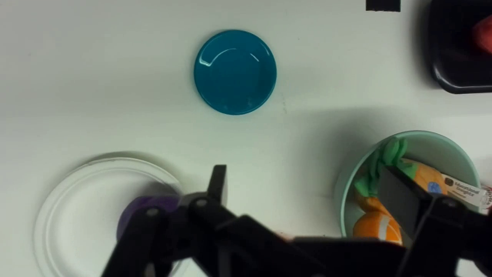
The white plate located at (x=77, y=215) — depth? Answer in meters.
0.328
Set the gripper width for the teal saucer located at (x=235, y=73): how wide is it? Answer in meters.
0.101
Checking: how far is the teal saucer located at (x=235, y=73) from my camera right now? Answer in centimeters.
34.4
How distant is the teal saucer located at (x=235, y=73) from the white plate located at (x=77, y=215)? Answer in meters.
0.249
